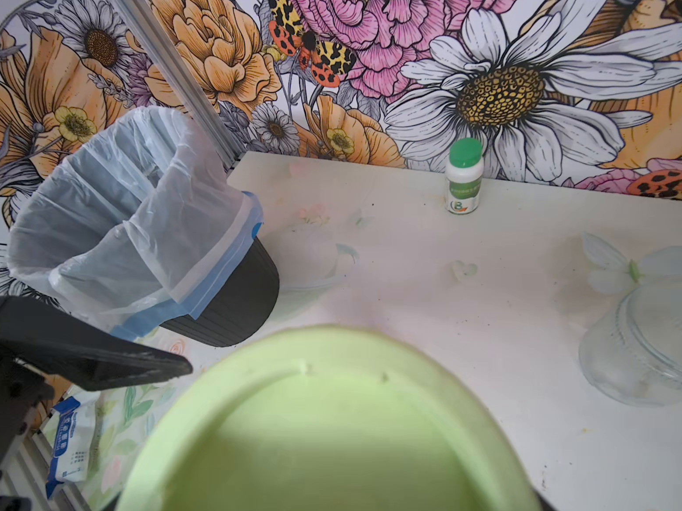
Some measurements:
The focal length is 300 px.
1. What's the camera depth reading for the surface at <6, 373>?
Somewhere near 0.117 m.
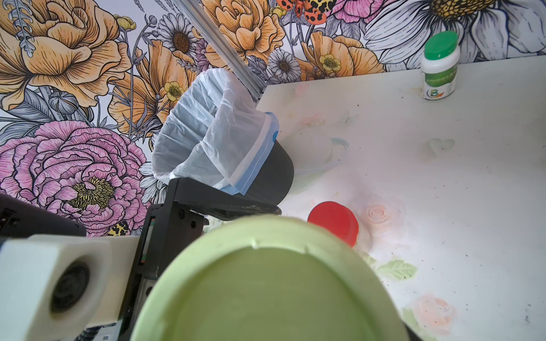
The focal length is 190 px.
2. What's the camera depth reading for the surface at <73, 259>?
Somewhere near 0.075 m.
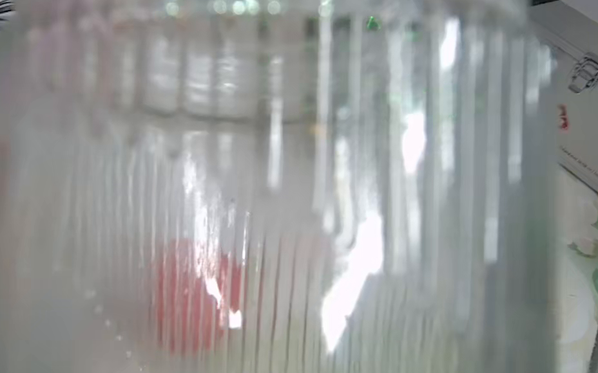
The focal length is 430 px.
3. What's the camera depth reading for the surface at <563, 268>?
Somewhere near 0.514 m.
